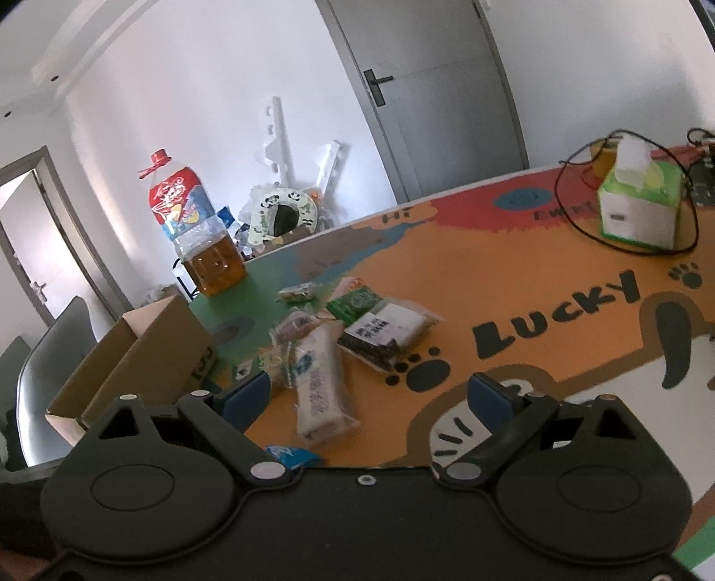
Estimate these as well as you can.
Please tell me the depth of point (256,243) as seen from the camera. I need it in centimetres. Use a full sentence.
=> Point (256,243) is at a depth of 181cm.
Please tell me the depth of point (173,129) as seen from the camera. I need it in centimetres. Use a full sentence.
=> Point (173,129) is at a depth of 174cm.
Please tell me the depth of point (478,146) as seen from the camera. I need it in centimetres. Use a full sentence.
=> Point (478,146) is at a depth of 176cm.
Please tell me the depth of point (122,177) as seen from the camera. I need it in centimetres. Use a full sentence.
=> Point (122,177) is at a depth of 192cm.
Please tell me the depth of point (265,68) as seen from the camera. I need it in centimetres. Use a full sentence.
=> Point (265,68) is at a depth of 155cm.
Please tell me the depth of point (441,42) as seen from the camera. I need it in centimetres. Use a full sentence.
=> Point (441,42) is at a depth of 143cm.
